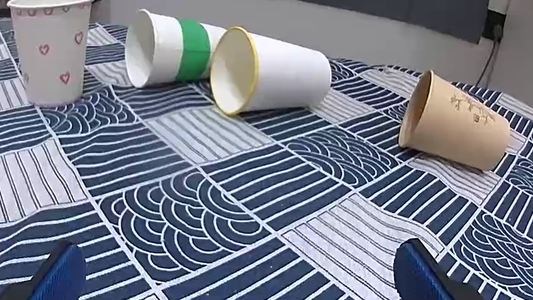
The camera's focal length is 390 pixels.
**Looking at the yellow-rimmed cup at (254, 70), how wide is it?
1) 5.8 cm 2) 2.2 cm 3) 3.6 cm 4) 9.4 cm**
1)

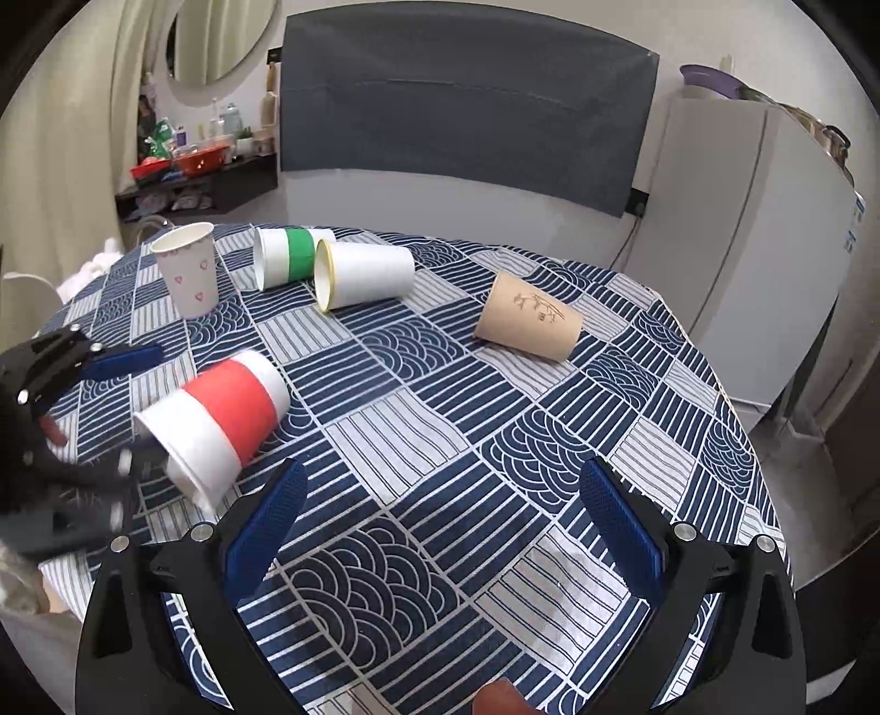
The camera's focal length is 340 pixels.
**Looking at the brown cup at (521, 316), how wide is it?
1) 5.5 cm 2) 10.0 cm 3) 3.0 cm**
1)

